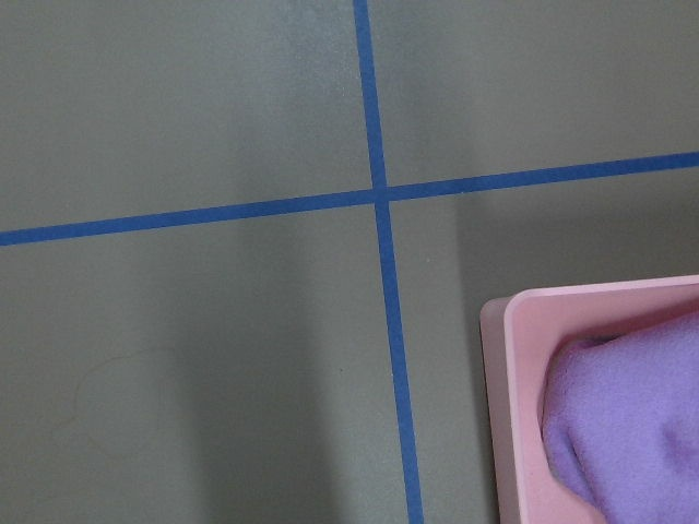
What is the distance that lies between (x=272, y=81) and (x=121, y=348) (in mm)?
217

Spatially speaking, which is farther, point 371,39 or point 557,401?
point 371,39

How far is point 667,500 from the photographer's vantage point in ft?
1.001

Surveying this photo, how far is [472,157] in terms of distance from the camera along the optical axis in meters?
0.349

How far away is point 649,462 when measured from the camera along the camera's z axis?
31.1 cm

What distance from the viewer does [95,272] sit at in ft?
1.175

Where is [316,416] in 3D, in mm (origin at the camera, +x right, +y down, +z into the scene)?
(-24, 108, 348)

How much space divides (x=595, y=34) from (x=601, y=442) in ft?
0.890

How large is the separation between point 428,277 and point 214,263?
0.150 meters

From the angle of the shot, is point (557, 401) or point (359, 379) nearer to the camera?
point (557, 401)

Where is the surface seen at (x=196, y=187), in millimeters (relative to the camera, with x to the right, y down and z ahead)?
(-109, -52, 357)

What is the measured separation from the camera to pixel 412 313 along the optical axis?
1.141 ft

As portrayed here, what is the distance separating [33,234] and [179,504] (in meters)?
0.218

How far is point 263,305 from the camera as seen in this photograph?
352 millimetres

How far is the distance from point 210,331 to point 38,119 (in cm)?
19.8

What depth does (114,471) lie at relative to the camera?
353 millimetres

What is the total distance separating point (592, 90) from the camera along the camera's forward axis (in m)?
0.347

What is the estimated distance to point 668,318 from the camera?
336 millimetres

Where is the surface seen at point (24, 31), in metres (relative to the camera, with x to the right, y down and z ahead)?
(-0.238, -0.167, 0.366)

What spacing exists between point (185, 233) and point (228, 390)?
11.4 centimetres
